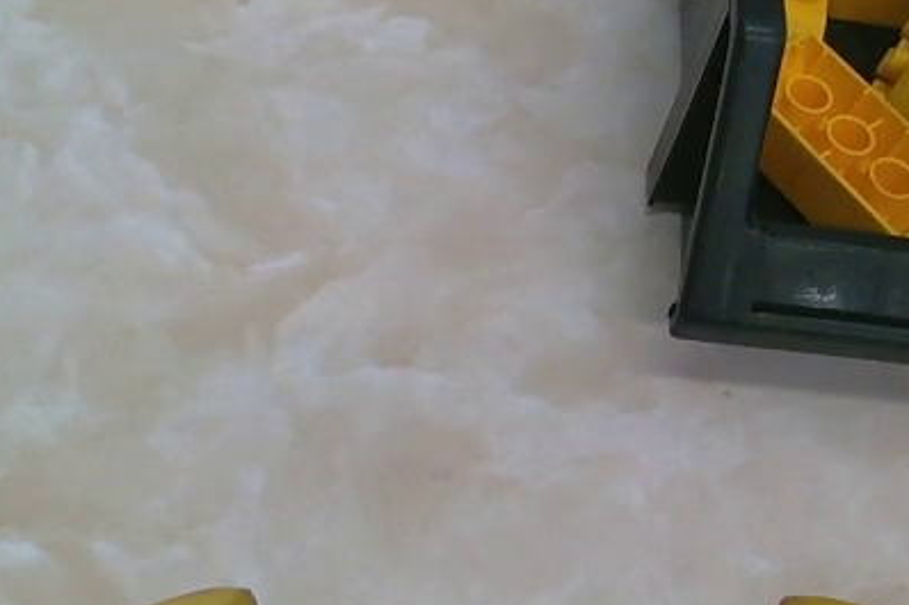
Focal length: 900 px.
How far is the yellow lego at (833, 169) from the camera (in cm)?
25.0
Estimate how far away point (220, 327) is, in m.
0.214
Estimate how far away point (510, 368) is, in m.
0.218
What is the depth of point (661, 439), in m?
0.214
